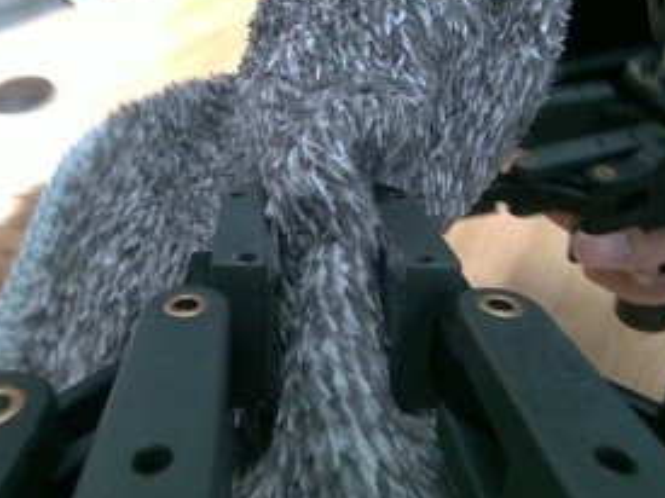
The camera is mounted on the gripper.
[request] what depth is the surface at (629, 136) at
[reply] ~171 millimeters
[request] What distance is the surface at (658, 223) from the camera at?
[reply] ~174 millimeters
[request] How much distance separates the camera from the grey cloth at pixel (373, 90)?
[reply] ~110 millimeters
